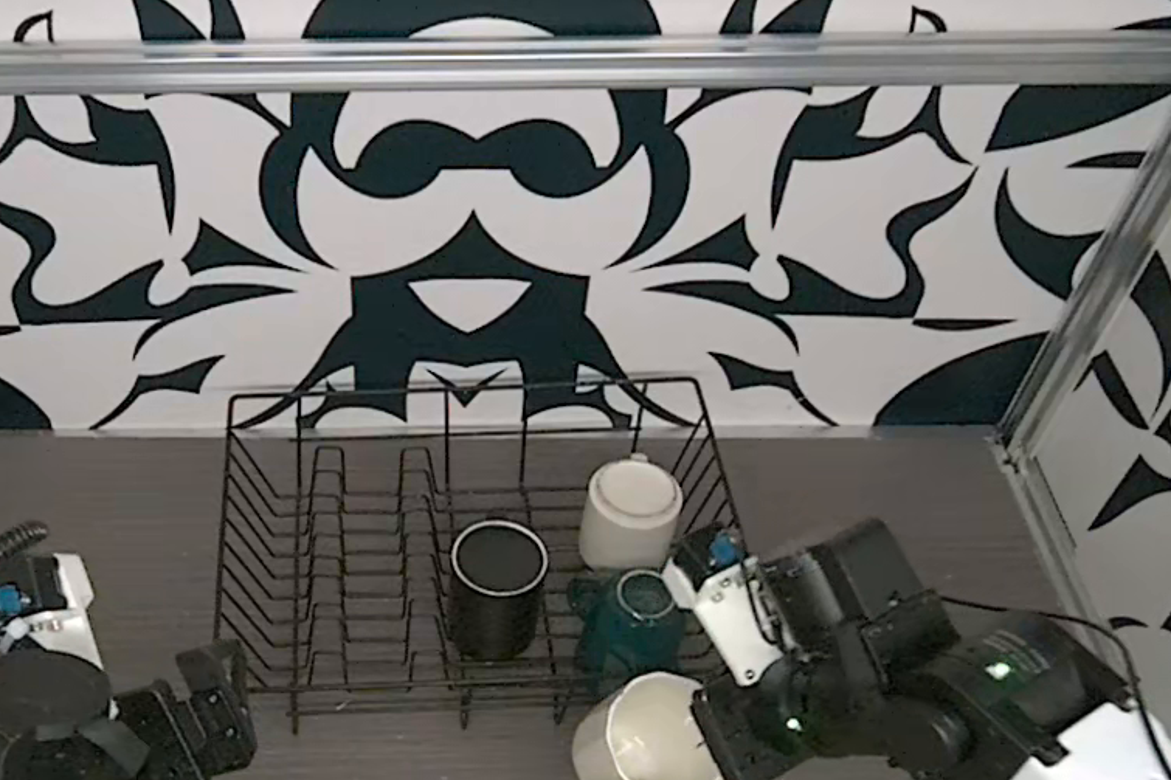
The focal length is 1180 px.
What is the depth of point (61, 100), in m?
0.991
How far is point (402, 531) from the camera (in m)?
1.080
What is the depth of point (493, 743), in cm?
100.6
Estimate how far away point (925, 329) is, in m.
1.184
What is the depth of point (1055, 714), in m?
0.503
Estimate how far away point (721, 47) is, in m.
0.969
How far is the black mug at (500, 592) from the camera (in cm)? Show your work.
Edge pixels: (500, 523), (500, 661)
True span ≈ 12.1 cm
Span in the image = 661 - 523 = 138 px
Depth = focal length * true span / span in the image = 1180 * 12.1 / 138 = 103.5 cm
